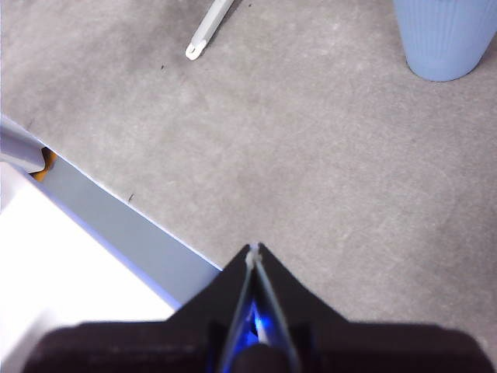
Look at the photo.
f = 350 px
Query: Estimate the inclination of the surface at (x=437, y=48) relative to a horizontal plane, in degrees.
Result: roughly 83 deg
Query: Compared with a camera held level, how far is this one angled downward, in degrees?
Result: roughly 61 deg
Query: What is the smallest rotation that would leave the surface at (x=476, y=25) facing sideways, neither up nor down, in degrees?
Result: roughly 7 deg
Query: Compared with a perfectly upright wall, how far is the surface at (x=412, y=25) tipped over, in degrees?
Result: roughly 7 deg
